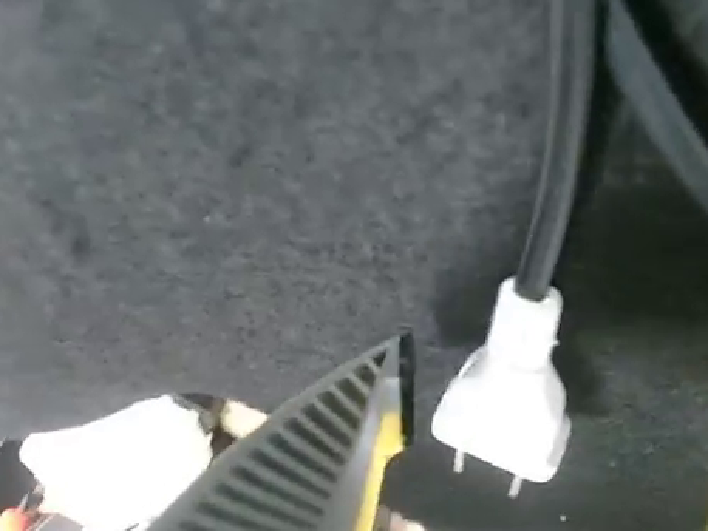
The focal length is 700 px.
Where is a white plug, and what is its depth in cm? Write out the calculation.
Pixel: (500, 414)
Edge pixels: (468, 363), (565, 407)
Span in pixels = sqrt((565 - 468)**2 + (407 - 363)**2) = 107 px
Physical span ~ 1.9 cm
Depth = focal length * physical span / span in pixels = 700 * 1.9 / 107 = 12.4 cm
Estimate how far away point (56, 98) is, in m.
0.113
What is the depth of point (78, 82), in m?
0.109
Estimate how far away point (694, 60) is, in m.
0.079
